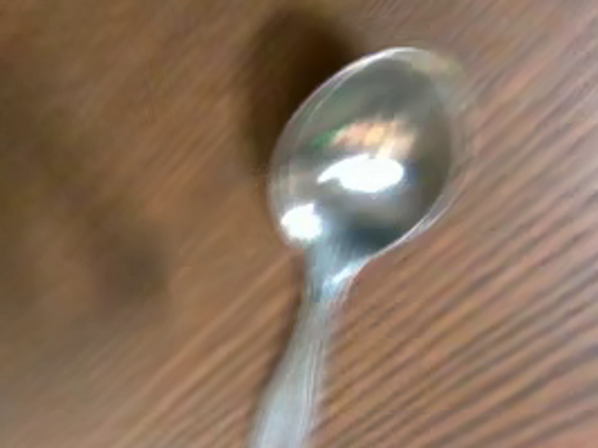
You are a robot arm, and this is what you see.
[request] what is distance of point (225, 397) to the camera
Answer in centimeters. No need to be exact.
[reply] 14 cm.
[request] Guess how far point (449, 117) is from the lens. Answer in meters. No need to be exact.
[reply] 0.13 m.
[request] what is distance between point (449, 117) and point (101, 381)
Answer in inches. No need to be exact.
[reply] 3 in.
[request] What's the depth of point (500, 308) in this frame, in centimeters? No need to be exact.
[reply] 14 cm.
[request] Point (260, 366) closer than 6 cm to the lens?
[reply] No.
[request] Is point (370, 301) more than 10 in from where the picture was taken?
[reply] No.
